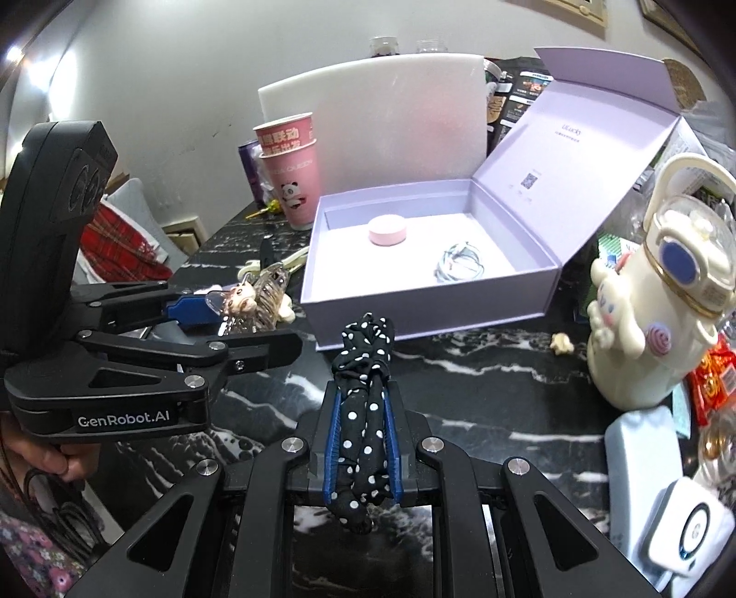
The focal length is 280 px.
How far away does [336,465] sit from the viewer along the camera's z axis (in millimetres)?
83

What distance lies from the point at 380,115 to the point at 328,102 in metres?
0.081

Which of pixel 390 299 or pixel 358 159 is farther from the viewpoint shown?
pixel 358 159

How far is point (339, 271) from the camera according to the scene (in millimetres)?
329

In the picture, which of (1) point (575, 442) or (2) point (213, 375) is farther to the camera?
(1) point (575, 442)

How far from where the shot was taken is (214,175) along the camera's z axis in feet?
2.440

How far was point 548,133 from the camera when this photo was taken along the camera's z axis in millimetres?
230

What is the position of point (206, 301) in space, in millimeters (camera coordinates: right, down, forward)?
(-94, -8, 152)

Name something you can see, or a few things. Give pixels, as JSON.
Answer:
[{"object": "black polka-dot hair tie", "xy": [364, 391]}]

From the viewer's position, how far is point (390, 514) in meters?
0.147

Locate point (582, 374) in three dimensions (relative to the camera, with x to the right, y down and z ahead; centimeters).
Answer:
(18.9, 5.2, 18.6)

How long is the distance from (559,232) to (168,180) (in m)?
1.168

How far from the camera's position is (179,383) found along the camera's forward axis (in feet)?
0.237

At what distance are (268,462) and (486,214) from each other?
0.366m

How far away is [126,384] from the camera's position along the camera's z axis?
0.217 feet

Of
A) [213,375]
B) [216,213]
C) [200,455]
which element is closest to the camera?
[213,375]

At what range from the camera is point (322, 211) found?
37.3 cm

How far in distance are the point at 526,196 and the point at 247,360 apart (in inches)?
11.90
